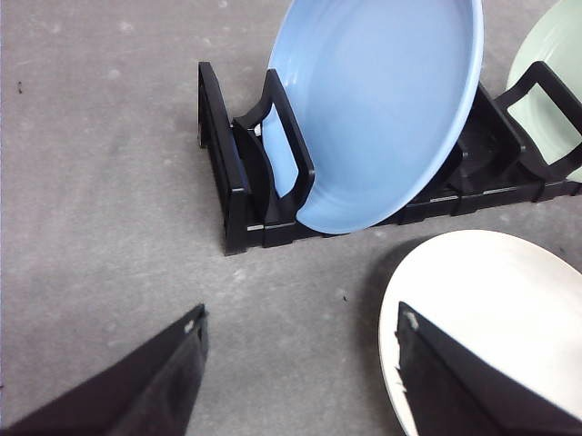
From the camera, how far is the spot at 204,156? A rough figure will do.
Roughly 36 cm.

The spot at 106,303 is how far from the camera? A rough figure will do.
The camera is 27 cm from the spot at 106,303.

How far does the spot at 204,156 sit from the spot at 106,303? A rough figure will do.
It comes to 15 cm.

